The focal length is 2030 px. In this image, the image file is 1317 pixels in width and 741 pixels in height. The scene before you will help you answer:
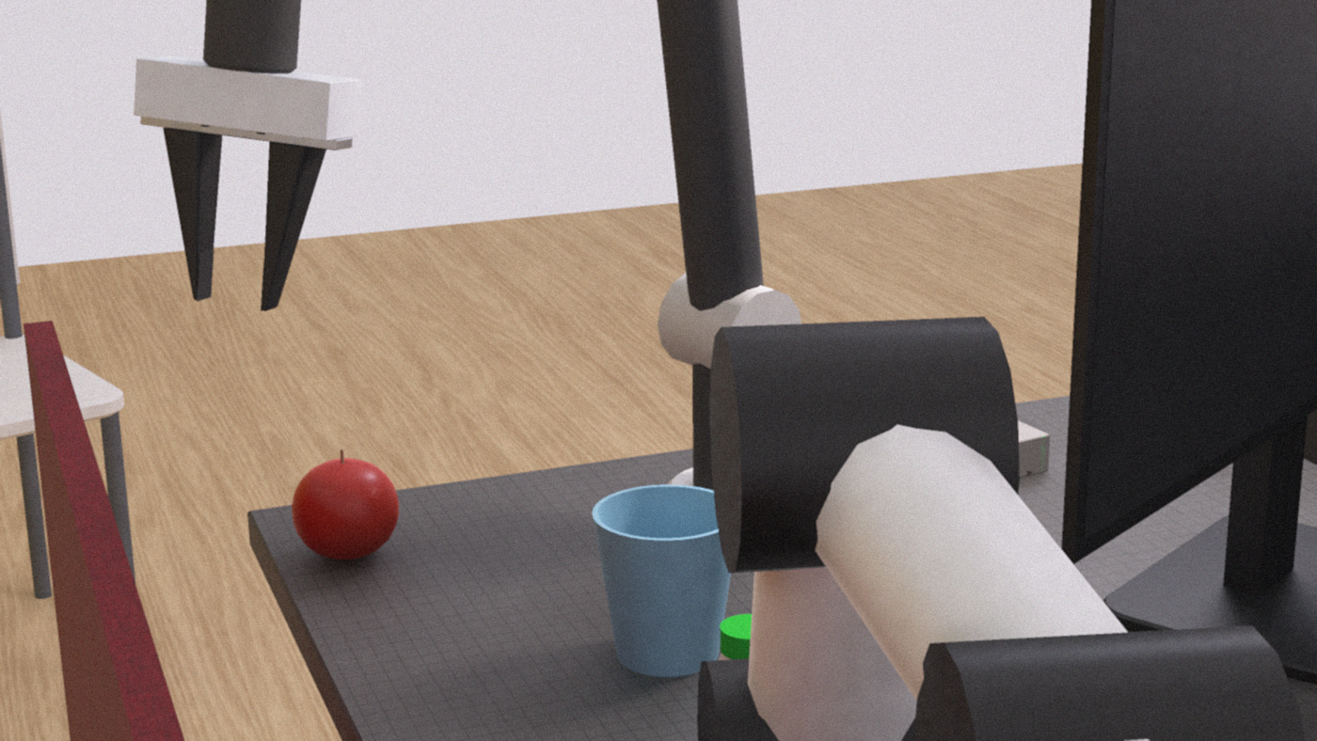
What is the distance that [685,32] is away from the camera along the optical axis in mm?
1320

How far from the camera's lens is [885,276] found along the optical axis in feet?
17.428

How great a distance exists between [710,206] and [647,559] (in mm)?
274

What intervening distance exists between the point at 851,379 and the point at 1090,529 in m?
0.339

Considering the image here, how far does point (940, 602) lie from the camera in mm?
738

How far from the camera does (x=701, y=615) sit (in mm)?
1234

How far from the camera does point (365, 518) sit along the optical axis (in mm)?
1393

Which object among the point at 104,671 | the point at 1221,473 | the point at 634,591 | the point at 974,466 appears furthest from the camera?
the point at 1221,473

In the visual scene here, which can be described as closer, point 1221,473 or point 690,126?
point 690,126

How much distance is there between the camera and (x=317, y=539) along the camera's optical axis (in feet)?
4.581

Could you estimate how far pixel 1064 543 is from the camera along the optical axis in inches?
42.66

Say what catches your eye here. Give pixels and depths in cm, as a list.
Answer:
- cup (662,576): 121.5 cm

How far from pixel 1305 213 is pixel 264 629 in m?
2.367

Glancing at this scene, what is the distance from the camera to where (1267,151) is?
1175 mm

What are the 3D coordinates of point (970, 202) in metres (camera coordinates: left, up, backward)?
(-0.938, 0.505, -6.100)

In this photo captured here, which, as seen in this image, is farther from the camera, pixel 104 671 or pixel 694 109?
pixel 694 109

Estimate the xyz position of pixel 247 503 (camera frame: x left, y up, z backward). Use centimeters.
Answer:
(77.6, -25.2, -383.2)

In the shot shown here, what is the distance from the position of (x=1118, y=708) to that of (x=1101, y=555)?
0.761 meters
